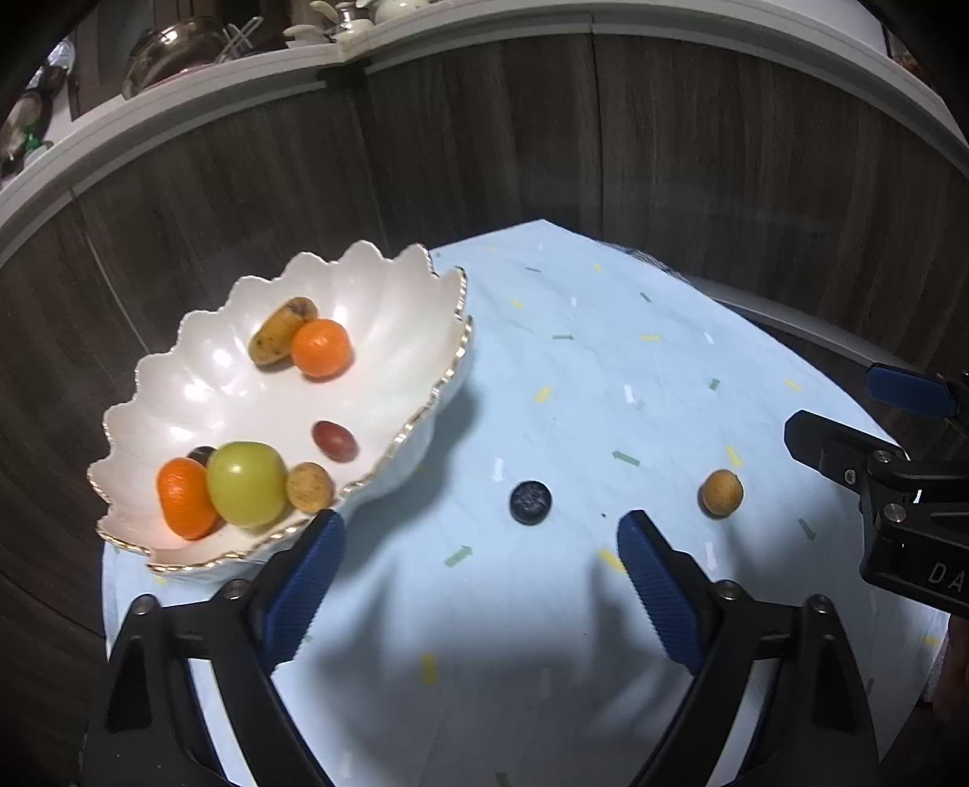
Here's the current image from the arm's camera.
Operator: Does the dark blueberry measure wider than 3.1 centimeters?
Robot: no
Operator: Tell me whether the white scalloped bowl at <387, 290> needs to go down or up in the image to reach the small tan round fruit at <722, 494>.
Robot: down
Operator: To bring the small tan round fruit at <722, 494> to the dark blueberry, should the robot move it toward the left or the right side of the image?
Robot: left
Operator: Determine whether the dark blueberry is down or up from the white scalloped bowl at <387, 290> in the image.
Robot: down
